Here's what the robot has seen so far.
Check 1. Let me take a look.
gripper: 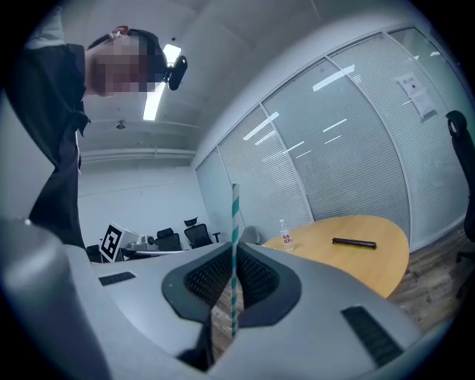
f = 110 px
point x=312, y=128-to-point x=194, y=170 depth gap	1.90 metres.
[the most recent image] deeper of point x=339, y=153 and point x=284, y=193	Point x=284, y=193.
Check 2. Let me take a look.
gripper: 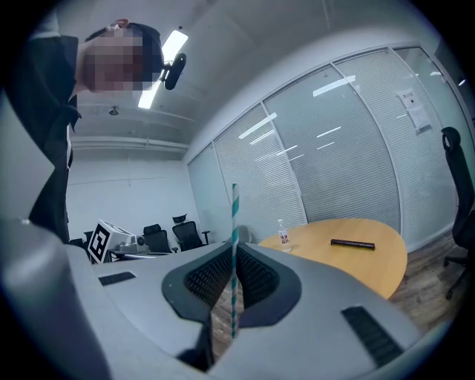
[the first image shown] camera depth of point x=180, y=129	2.52 metres.
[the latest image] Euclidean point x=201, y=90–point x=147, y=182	2.35 metres.
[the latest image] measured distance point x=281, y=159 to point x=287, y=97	0.84 metres.
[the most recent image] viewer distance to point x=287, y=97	1.13 metres.
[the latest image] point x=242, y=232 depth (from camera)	1.59 metres.
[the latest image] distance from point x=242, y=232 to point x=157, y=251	1.66 metres.
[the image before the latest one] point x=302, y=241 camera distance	0.74 metres.
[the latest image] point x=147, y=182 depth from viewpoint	2.08 metres.
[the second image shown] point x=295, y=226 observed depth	1.26 metres.
